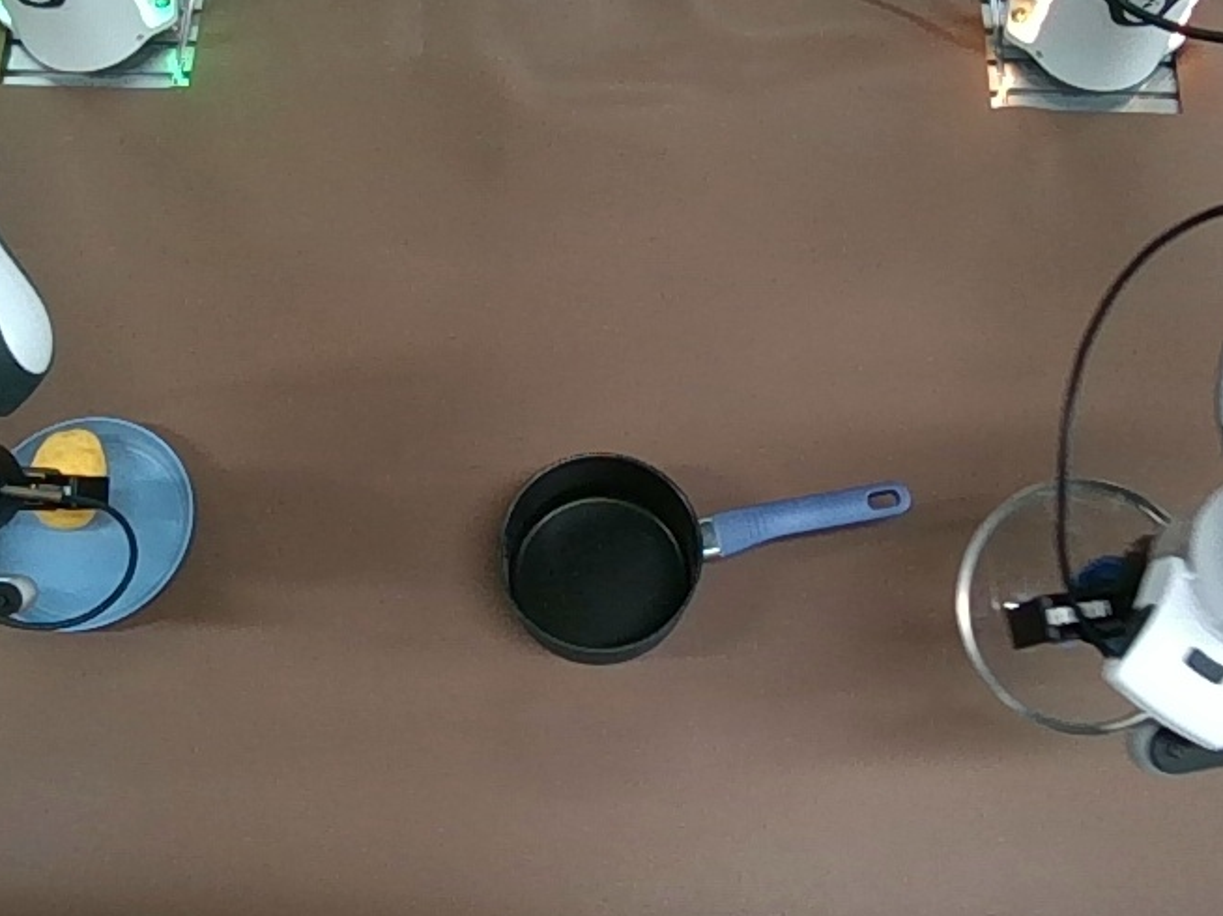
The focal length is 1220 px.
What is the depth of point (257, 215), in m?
1.204
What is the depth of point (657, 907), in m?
0.998
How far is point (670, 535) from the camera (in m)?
1.089
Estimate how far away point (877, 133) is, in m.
1.234
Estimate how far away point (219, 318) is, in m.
1.169
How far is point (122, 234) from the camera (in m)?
1.197
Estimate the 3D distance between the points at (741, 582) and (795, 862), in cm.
24.2
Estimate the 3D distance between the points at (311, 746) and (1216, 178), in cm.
103.2
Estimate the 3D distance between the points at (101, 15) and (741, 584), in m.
0.844
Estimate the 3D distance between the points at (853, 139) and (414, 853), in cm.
80.8
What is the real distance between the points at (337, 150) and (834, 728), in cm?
74.2
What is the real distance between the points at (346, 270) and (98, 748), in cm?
49.6
